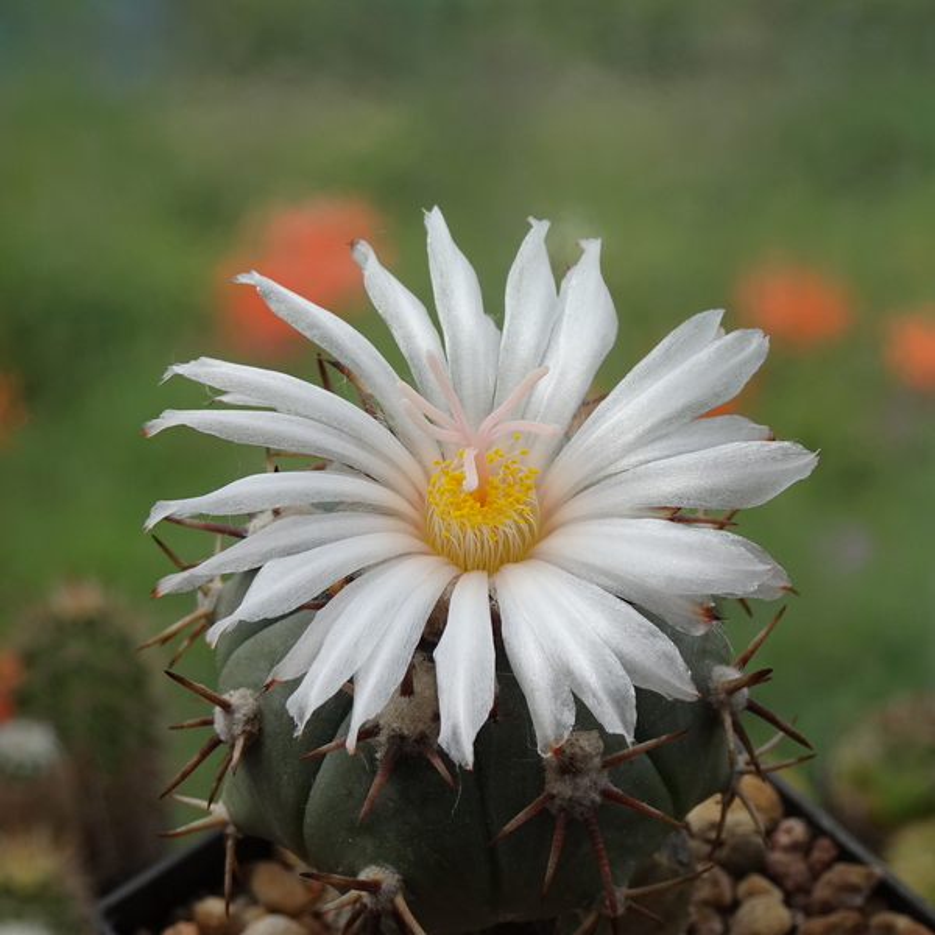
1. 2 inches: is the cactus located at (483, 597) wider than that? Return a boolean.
true
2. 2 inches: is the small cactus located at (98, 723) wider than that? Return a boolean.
false
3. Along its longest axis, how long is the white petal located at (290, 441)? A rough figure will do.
1 inch
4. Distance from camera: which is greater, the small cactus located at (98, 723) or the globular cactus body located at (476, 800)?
the small cactus
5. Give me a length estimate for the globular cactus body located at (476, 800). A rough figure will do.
2 inches
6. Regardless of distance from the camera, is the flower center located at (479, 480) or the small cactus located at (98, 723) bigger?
the small cactus
